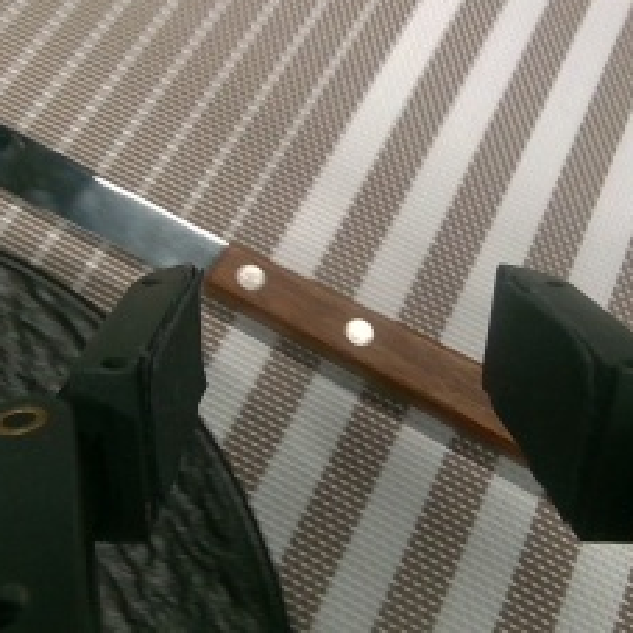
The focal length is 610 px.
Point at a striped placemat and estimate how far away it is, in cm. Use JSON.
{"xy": [414, 124], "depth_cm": 16.3}
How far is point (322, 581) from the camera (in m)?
0.128
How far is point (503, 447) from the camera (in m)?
0.134
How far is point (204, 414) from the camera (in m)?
0.137
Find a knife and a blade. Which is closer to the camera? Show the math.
Knife: at (408, 363), depth ≈ 13.2 cm
Blade: at (46, 179), depth ≈ 15.4 cm
Depths: 13.2 < 15.4
Closer to the camera: knife
